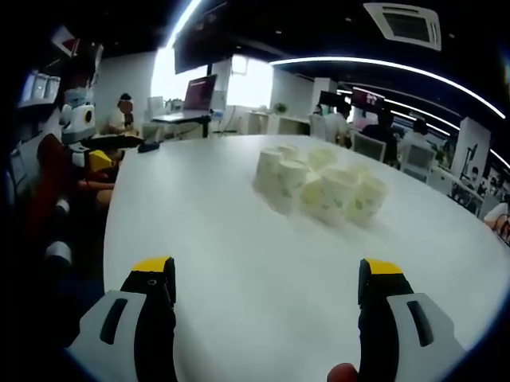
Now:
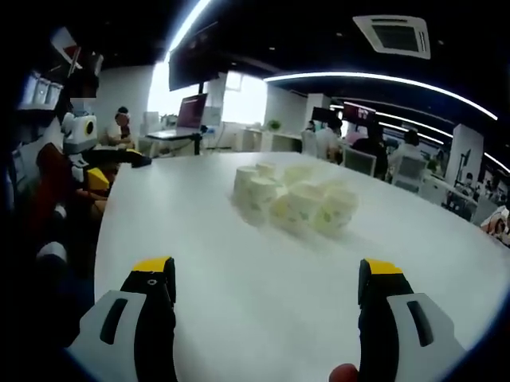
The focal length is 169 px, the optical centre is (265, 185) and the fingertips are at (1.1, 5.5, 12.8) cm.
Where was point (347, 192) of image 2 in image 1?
[375, 179]
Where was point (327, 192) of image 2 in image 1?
[360, 178]
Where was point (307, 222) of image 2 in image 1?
[340, 209]
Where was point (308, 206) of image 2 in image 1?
[342, 192]
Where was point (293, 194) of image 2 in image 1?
[327, 179]
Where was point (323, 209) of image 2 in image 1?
[356, 196]
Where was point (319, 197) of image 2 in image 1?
[353, 183]
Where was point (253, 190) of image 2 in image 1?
[282, 174]
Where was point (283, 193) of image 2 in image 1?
[314, 178]
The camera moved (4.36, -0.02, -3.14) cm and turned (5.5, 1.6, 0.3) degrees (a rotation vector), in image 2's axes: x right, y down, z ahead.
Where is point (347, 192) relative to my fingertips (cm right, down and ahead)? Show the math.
Same point in image 1: (375, 179)
Lens distortion: too large to triangulate
Estimated depth ≈ 32.4 cm
Right of the camera ≈ 17.1 cm
Down from the camera ≈ 1.7 cm
From the fingertips = (right, down, depth) − fingertips = (17.1, 1.7, 32.4) − (1.1, 5.5, 12.8) = (16.0, -3.8, 19.6) cm
If I closed now, would that point be between the fingertips? no
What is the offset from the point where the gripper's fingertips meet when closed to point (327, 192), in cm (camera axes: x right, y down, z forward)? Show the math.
Same point in image 1: (360, 178)
Lens distortion: too large to triangulate
Estimated depth ≈ 31.7 cm
Right of the camera ≈ 12.4 cm
Down from the camera ≈ 1.4 cm
From the fingertips = (right, down, depth) − fingertips = (12.4, 1.4, 31.7) − (1.1, 5.5, 12.8) = (11.3, -4.1, 18.9) cm
If I closed now, would that point be between the fingertips? no
